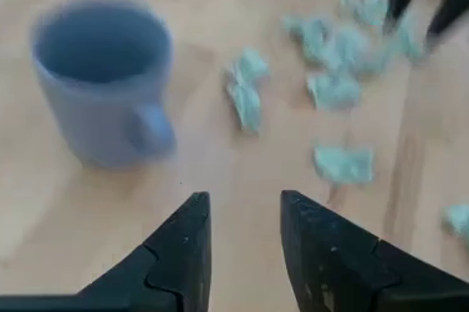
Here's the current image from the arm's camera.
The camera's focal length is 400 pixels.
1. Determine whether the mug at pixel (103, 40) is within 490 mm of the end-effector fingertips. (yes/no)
yes
